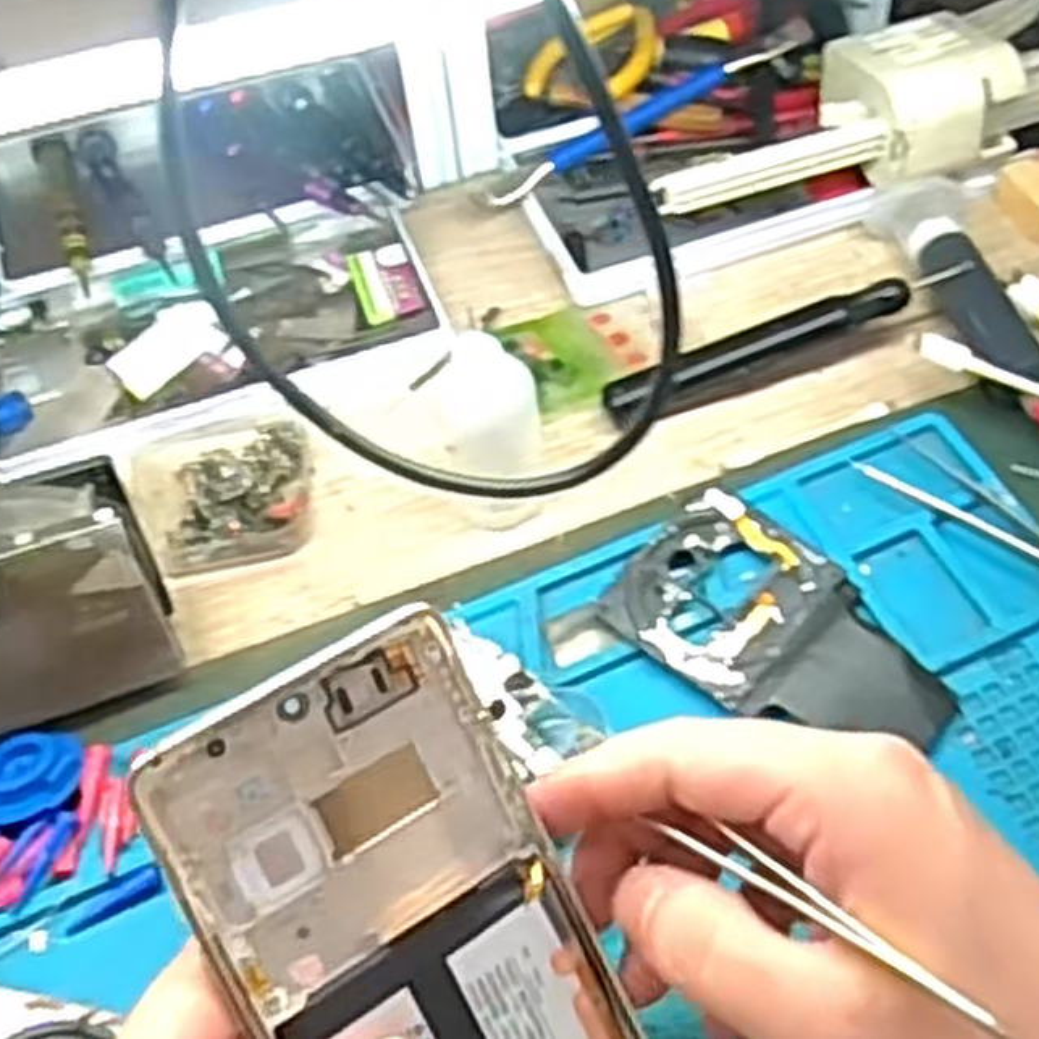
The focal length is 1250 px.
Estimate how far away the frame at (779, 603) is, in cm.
40.6
